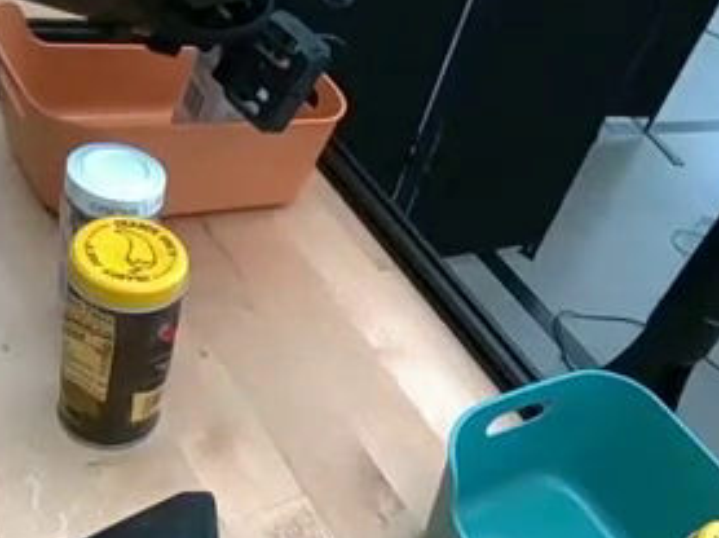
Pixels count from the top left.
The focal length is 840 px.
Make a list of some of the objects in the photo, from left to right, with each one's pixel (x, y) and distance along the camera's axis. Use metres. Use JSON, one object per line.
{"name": "white-lidded canister", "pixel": [102, 179], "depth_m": 0.382}
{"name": "yellow-lidded black canister", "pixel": [128, 278], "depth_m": 0.346}

